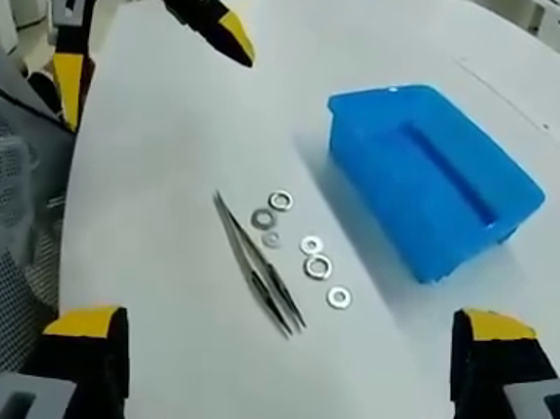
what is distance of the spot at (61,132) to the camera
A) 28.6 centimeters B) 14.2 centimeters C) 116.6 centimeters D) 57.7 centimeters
A) 28.6 centimeters
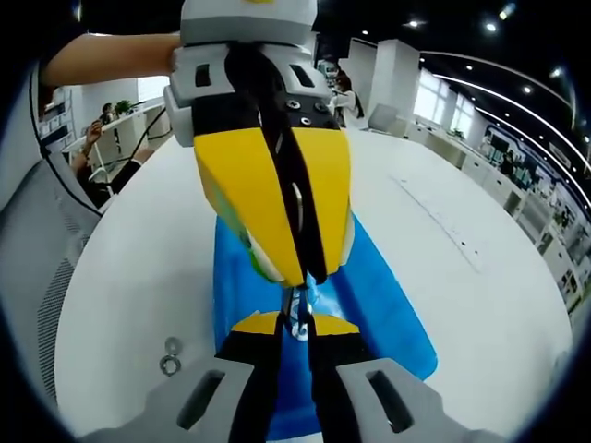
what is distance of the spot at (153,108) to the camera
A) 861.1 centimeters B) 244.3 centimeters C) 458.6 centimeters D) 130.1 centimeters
B) 244.3 centimeters
